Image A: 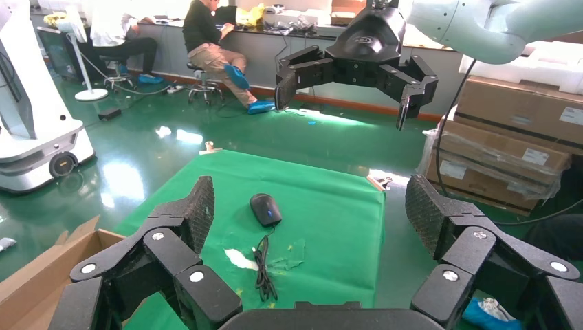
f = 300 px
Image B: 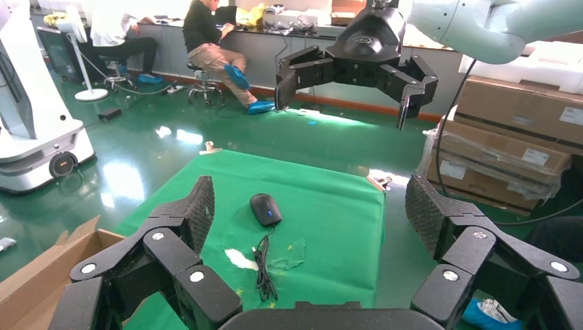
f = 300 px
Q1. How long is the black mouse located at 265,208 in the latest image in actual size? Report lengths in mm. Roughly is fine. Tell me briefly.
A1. Approximately 88 millimeters.

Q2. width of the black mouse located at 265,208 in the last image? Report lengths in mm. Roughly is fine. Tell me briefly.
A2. 57 millimeters

